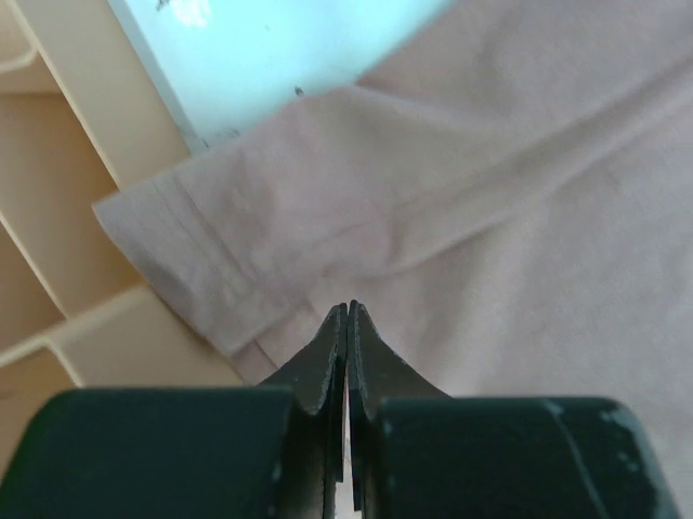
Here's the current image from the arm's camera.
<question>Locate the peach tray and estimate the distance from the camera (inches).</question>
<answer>column 43, row 216, 5.5 inches</answer>
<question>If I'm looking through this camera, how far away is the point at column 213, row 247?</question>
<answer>5.4 inches.</answer>
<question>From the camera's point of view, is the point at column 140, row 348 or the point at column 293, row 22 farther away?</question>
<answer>The point at column 293, row 22.</answer>
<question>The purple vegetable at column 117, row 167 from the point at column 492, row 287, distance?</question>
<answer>Not in view.</answer>
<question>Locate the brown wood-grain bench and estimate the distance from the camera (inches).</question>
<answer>Not in view.</answer>
